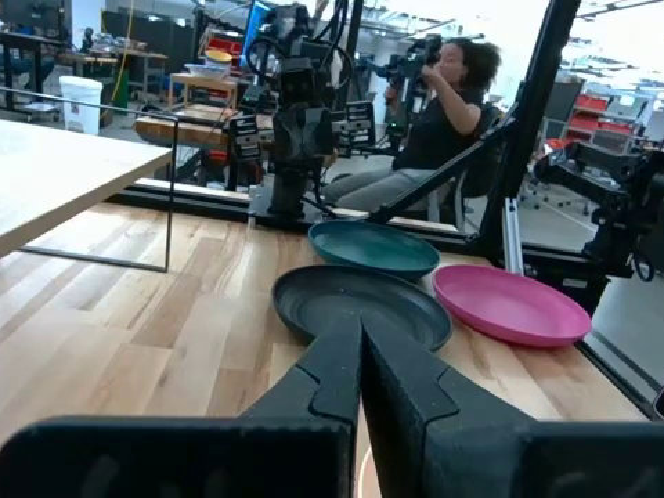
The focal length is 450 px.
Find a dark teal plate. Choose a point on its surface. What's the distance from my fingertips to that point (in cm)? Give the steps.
Where the fingertips would meet: at (363, 330), depth ≈ 11.0 cm
Dark teal plate: at (361, 244), depth ≈ 71.2 cm
Forward = object depth - fingertip depth = 71.2 - 11.0 = 60.2 cm
Right of the fingertips ≈ 5.2 cm
Down from the fingertips ≈ -3.2 cm
Straight-line distance = √(forward² + right² + down²) = √(60.2² + 5.2² + (-3.2)²) = 60.5 cm
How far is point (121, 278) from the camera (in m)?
0.507
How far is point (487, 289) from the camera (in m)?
0.636
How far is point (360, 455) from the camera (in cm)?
32.3
